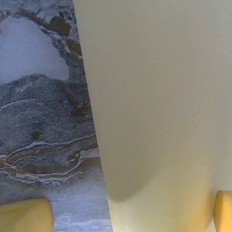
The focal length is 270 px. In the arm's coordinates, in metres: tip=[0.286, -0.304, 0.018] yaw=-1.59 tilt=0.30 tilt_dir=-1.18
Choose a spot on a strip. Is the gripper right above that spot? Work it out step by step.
Strip: at (203, 78)
Where the gripper would land: (126, 203)
Offset right in the picture: about 0.024 m
Offset up in the picture: about 0.044 m
Picture right, in the arm's axes = (cos(yaw), sin(yaw)) = (cos(-1.59), sin(-1.59)) = (-0.019, -1.000)
Picture up, in the arm's axes = (-sin(yaw), cos(yaw)) = (1.000, -0.019)
Move = offset right * picture right + offset up * picture up = 0.024 * (-0.019, -1.000) + 0.044 * (1.000, -0.019) = (0.044, -0.025) m
Target = tip + move = (0.286, -0.304) + (0.044, -0.025) = (0.330, -0.329) m
Length of the move = sqrt(0.044^2 + (-0.025)^2) = 0.051 m
Lined up (within 0.02 m)? 0.051 >= 0.02, so no
